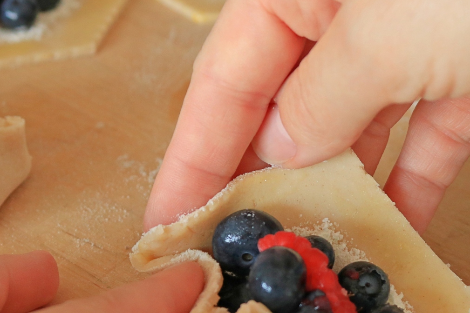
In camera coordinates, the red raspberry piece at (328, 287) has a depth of 22.5cm.
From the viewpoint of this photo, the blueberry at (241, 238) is 23.4cm away.
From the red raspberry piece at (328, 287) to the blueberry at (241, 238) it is 2.4cm.
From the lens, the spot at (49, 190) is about 29.7cm away.
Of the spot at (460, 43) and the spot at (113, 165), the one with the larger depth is the spot at (113, 165).
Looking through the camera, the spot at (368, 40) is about 20.4cm away.
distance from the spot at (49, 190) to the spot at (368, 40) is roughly 12.7cm
